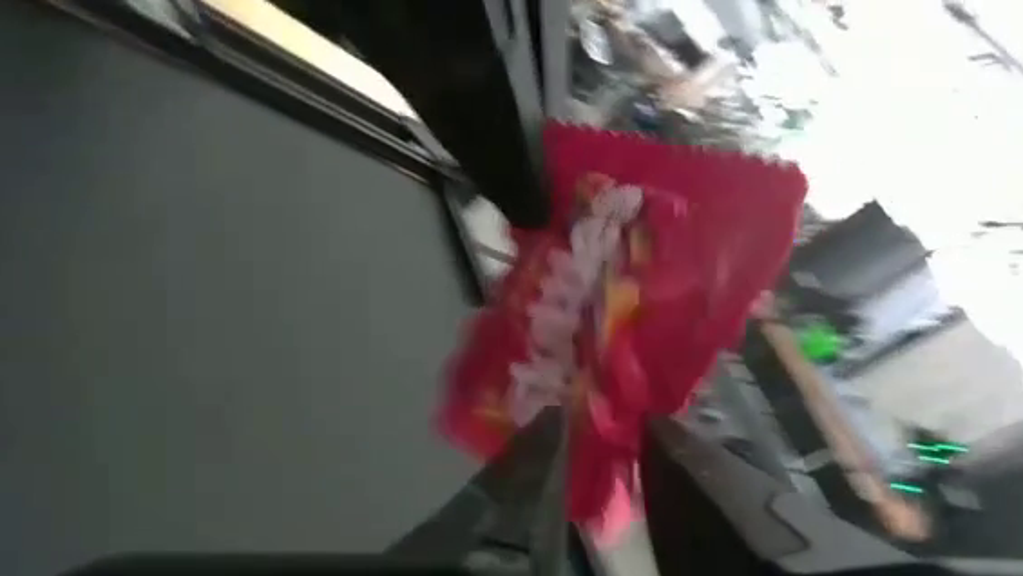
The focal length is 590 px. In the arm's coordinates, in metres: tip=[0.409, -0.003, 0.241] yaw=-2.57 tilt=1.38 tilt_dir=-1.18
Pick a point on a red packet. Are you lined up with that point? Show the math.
Red packet: pixel (605, 326)
Spot straight below the gripper: (597, 434)
Error right in the picture ≈ -0.008 m
Error up in the picture ≈ 0.015 m
Picture right, in the arm's axes = (cos(yaw), sin(yaw)) = (cos(-2.57), sin(-2.57)) = (-0.841, -0.541)
Picture up, in the arm's axes = (-sin(yaw), cos(yaw)) = (0.541, -0.841)
Move = error right × picture right + error up × picture up = -0.008 × (-0.841, -0.541) + 0.015 × (0.541, -0.841) = (0.015, -0.008) m
Target = tip + move = (0.409, -0.003) + (0.015, -0.008) = (0.424, -0.011) m
Length of the move = √(0.015² + (-0.008)²) = 0.017 m
Lined up (within 0.02 m)? 0.017 < 0.02, so yes
